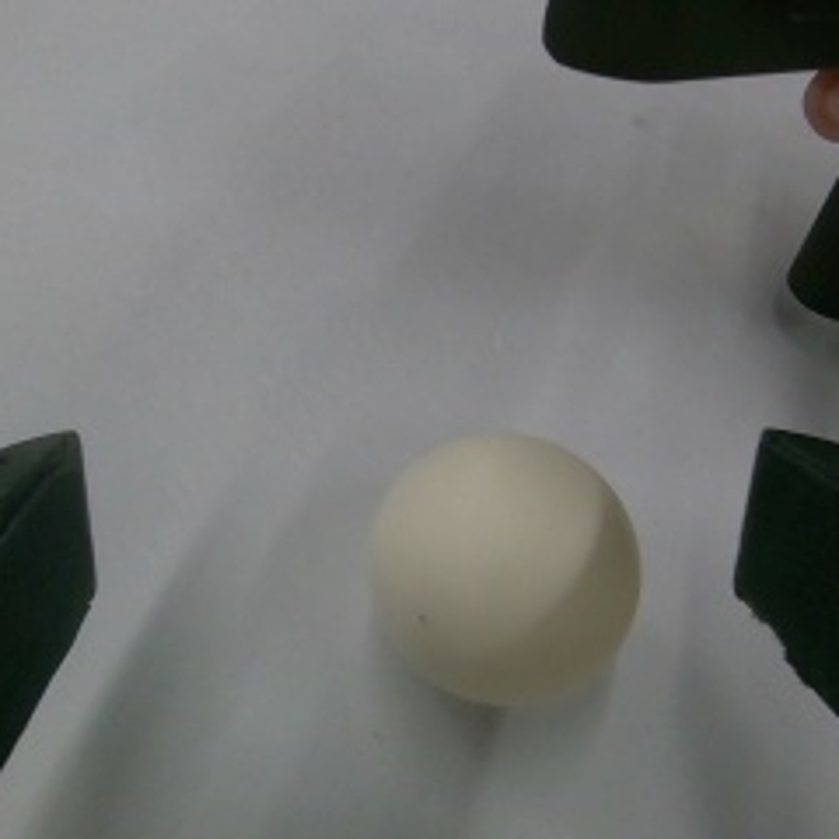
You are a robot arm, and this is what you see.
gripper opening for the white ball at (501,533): 3.8 cm.
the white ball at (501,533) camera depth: 10.3 cm.
